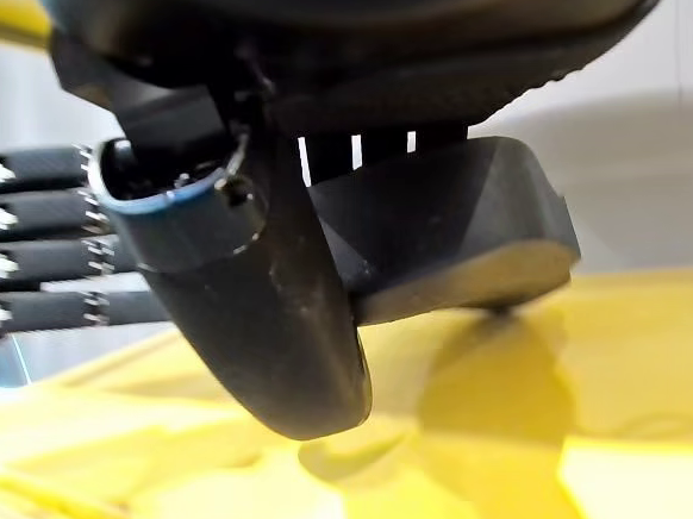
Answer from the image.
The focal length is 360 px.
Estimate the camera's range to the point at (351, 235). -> 109 mm
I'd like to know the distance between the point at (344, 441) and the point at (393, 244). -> 73 mm
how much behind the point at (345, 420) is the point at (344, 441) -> 37 mm
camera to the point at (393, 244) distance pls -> 103 mm
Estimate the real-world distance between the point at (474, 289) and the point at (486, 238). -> 20 mm
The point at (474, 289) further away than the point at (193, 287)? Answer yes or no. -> yes
